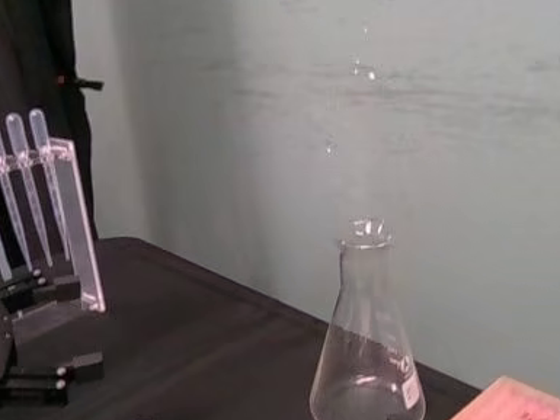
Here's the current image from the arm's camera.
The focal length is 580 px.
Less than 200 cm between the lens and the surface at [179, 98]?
yes
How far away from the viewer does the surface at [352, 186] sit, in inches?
approximately 35.1 in
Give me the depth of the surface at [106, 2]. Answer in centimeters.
approximately 125.7 cm
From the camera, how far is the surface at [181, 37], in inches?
approximately 43.1 in
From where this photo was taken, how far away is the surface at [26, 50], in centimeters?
approximately 83.4 cm
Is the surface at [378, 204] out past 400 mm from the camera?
yes
